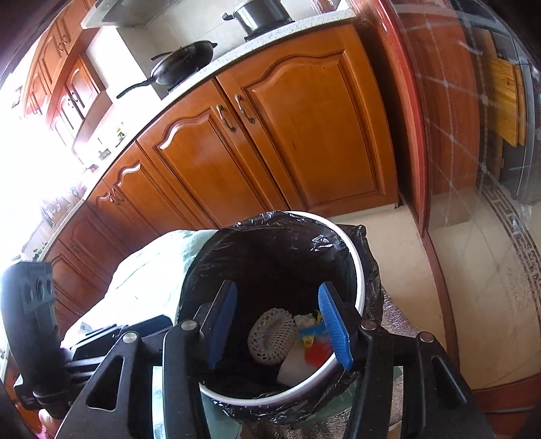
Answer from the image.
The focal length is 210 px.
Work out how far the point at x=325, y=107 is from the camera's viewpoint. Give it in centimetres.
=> 54.3 centimetres.
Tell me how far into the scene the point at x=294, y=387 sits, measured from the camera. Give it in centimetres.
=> 10.7 centimetres.
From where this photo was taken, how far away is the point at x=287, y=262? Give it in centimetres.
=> 26.7 centimetres.
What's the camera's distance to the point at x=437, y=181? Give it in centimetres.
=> 41.5 centimetres.
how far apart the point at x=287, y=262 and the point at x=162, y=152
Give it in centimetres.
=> 76.7 centimetres.
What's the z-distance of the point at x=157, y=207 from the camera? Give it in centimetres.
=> 98.4 centimetres.
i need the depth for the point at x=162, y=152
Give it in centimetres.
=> 73.2 centimetres.
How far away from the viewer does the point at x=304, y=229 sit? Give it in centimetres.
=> 22.6 centimetres.
